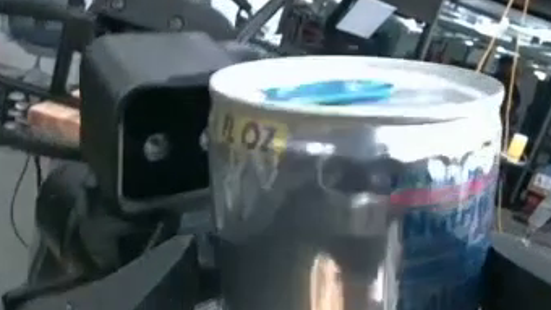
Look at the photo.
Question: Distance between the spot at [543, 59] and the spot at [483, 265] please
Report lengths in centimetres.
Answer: ~440.8 cm.

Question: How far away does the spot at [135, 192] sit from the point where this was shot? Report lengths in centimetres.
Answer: ~16.5 cm.

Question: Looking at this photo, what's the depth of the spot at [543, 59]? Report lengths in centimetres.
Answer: ~394.9 cm.

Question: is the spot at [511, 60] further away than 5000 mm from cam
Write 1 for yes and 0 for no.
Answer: 0

